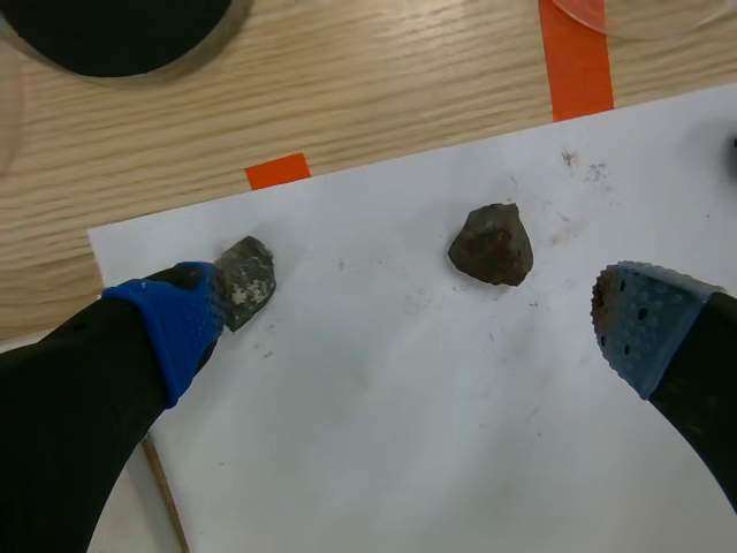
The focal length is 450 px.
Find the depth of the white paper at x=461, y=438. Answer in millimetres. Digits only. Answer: 166
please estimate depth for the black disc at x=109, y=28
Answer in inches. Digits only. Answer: 5.3
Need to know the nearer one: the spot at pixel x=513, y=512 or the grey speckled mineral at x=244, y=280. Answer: grey speckled mineral at x=244, y=280
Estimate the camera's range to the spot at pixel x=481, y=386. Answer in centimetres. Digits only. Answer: 16.3
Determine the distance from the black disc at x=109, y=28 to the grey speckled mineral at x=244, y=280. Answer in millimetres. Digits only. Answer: 85
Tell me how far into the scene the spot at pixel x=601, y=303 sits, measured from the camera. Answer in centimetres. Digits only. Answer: 10.2
